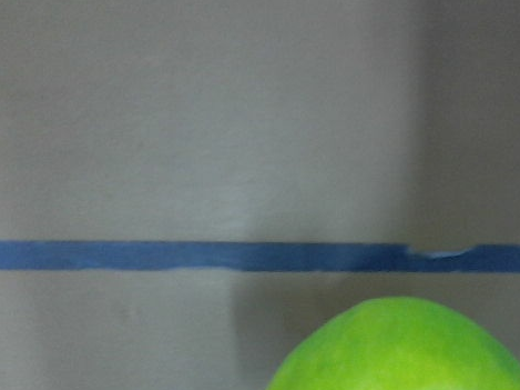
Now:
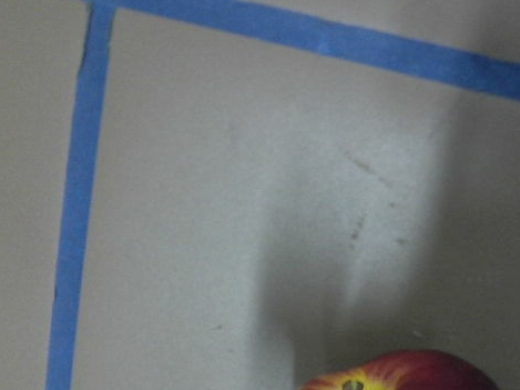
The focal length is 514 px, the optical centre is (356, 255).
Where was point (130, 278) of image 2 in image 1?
out of view
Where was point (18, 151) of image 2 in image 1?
out of view
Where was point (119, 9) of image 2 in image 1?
out of view
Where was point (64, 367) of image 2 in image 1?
out of view
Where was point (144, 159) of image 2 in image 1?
out of view
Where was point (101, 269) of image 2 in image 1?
out of view
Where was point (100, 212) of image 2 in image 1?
out of view
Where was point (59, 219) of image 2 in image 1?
out of view
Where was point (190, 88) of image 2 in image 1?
out of view
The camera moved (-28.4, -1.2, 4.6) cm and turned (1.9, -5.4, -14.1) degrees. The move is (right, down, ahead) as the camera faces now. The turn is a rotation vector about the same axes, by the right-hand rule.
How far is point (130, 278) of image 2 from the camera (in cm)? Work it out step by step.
In image 1: out of view, so can't triangulate
Depth by eye ≈ 17.4 cm
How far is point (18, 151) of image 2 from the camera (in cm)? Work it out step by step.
In image 1: out of view, so can't triangulate
Depth by eye ≈ 16.8 cm
